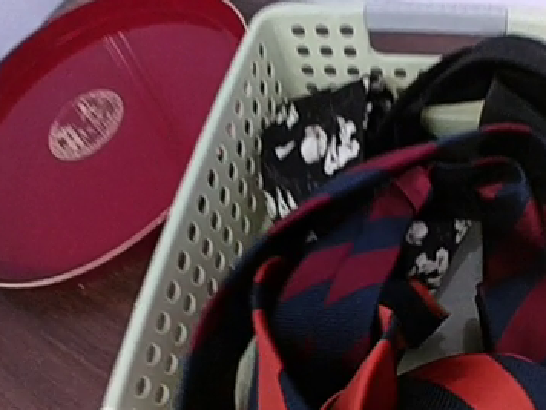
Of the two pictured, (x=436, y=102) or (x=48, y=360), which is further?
(x=48, y=360)

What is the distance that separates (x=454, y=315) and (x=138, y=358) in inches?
6.01

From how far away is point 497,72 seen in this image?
23.1cm

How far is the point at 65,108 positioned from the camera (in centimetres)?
42.4

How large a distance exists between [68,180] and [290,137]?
192mm

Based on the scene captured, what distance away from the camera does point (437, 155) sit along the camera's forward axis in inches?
8.77

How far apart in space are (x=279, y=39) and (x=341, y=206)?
131 millimetres

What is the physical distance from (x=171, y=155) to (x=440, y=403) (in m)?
0.26

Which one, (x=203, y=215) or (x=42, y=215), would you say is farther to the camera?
(x=42, y=215)

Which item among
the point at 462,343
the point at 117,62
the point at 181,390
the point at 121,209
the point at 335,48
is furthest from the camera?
the point at 117,62

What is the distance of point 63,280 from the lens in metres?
0.30

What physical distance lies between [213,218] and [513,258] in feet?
0.50

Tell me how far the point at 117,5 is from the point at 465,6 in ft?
1.13

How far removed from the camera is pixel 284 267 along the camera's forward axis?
0.713ft

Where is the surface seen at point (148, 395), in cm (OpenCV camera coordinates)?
(-5.4, 8.0, 20.8)

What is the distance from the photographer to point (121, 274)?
0.32 meters

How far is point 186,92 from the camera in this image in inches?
15.37

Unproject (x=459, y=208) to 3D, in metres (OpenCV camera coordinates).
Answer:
(0.093, 0.002, 0.250)

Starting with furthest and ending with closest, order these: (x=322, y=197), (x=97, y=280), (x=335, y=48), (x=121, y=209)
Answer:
(x=121, y=209) > (x=97, y=280) > (x=335, y=48) > (x=322, y=197)

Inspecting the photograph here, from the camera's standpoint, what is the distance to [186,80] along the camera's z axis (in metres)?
0.40

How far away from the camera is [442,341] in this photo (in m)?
0.24

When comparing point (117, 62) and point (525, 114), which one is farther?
point (117, 62)

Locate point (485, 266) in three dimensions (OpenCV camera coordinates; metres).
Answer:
(0.108, 0.032, 0.250)
